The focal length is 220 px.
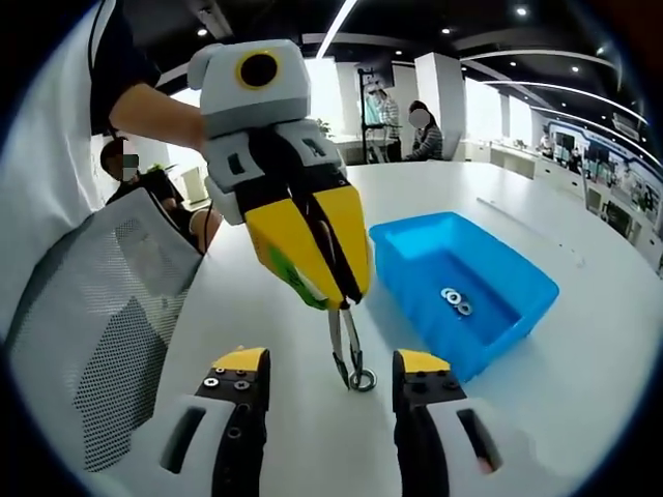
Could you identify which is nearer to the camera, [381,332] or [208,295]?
[381,332]

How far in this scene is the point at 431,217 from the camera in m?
0.235

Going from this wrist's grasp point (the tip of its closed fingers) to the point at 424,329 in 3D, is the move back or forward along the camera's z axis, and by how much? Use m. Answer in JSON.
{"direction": "forward", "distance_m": 0.028}

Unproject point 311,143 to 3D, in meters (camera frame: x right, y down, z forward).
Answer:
(-0.014, -0.068, 0.123)

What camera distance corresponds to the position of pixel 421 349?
152 millimetres

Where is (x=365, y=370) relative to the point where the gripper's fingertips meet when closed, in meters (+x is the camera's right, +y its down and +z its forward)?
(0.019, 0.024, 0.018)

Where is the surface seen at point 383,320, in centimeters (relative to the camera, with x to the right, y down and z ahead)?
(4.4, 5.9, 18.2)

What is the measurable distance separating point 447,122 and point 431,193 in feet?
12.903

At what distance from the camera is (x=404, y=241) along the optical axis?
23.3 cm

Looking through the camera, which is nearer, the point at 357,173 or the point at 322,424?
the point at 322,424

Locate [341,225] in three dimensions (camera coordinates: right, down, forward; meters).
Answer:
(0.003, -0.011, 0.088)

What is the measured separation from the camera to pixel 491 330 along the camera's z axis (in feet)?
0.485

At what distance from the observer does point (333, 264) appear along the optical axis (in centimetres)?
8.3

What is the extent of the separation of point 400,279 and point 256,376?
0.458ft

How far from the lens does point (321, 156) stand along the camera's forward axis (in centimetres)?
11.5

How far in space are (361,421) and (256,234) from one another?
12.8 cm

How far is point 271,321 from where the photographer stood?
0.192 meters

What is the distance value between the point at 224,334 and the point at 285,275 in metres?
0.141

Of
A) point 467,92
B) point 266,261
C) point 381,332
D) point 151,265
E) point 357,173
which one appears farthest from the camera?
point 467,92

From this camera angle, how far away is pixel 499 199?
41.3cm

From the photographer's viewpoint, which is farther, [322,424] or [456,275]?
[456,275]

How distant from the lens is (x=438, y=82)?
265.7cm

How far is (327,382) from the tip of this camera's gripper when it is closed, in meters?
0.034

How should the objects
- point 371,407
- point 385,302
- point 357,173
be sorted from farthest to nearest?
point 357,173 → point 385,302 → point 371,407

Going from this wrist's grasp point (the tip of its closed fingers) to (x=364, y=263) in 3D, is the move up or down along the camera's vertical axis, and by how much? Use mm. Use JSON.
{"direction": "up", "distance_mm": 58}

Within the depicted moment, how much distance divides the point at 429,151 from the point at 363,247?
2.224 metres

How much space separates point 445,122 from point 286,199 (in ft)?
14.281
